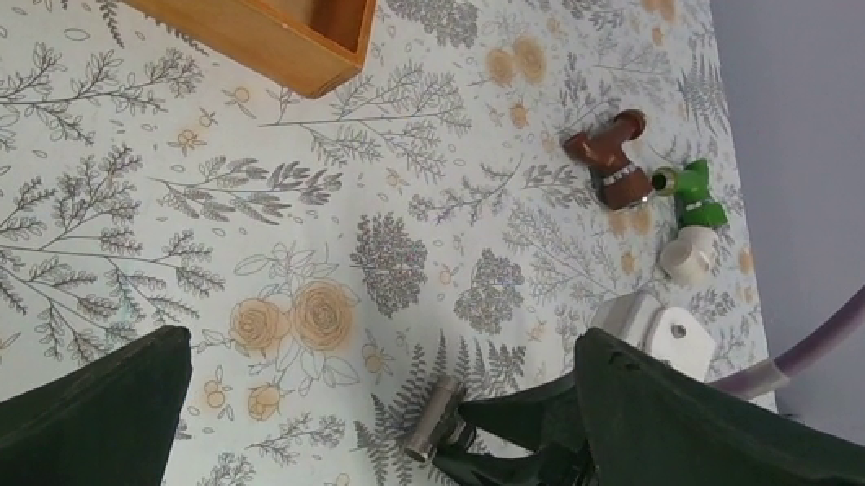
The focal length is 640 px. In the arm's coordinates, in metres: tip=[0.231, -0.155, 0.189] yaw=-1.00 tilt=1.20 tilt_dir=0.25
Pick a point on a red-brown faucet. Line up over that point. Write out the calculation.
Red-brown faucet: at (624, 181)
Going straight down, the gripper lands at: (136, 363)
Gap right in the image ≈ 0.368 m
Gap up in the image ≈ 0.155 m
Image right, in the arm's axes = (cos(yaw), sin(yaw)) = (cos(-1.00), sin(-1.00)) = (0.540, -0.841)
Image up, in the arm's axes = (-sin(yaw), cos(yaw)) = (0.841, 0.540)
Move = gap right · image right + gap up · image up = 0.368 · (0.540, -0.841) + 0.155 · (0.841, 0.540) = (0.329, -0.226) m
Goal = tip + move = (0.231, -0.155) + (0.329, -0.226) = (0.560, -0.381) m
Length of the move = √(0.329² + (-0.226)²) = 0.399 m
Lined up before the move (within 0.02 m)? 0.399 ≥ 0.02, so no
